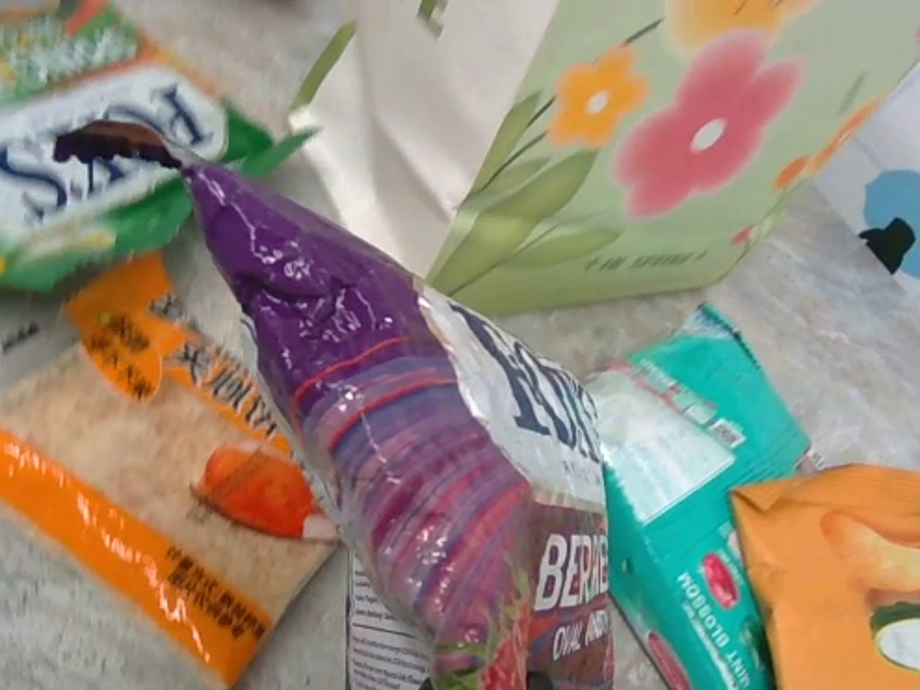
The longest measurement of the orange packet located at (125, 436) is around 9 cm.
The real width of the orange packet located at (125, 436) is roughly 6 cm.
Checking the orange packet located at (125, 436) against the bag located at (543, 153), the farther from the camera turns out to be the bag.
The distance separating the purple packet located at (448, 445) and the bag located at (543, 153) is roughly 17 cm.
